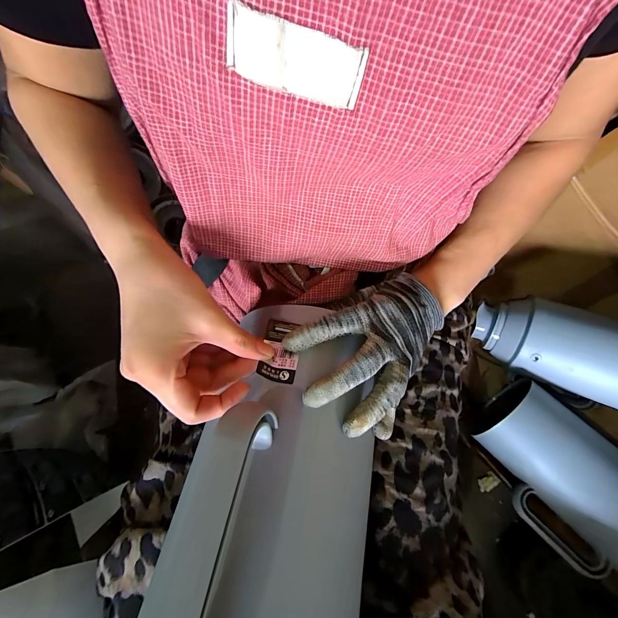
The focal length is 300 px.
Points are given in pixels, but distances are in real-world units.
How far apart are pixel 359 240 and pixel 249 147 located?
12.0 cm

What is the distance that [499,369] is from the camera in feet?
2.166

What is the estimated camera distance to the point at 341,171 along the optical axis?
0.656 ft

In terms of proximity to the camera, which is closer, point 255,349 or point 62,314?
point 255,349

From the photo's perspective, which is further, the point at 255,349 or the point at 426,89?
the point at 255,349

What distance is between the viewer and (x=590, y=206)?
63.6 centimetres

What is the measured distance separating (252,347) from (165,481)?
0.175m

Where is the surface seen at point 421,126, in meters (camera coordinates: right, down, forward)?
(0.057, -0.093, 0.155)

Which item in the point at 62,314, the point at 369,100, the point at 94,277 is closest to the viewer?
the point at 369,100

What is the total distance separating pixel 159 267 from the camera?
0.681 feet

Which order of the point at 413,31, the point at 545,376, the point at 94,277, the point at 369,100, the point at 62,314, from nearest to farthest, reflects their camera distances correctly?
the point at 413,31 → the point at 369,100 → the point at 545,376 → the point at 62,314 → the point at 94,277

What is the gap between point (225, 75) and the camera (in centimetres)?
14.4

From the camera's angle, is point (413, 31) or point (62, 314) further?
point (62, 314)

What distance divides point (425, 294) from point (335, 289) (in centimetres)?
8.6

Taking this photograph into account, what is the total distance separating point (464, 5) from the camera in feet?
0.397

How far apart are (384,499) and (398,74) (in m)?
0.308

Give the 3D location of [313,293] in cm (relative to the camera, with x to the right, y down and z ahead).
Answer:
(0.5, -1.6, 30.1)

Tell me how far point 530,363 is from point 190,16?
2.075 ft

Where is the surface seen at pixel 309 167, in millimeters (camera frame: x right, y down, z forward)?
(0, -92, 198)

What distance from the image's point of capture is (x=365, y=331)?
25.4cm

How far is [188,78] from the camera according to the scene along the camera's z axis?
148 millimetres

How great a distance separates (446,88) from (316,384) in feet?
0.628

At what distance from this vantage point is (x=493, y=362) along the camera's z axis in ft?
2.225
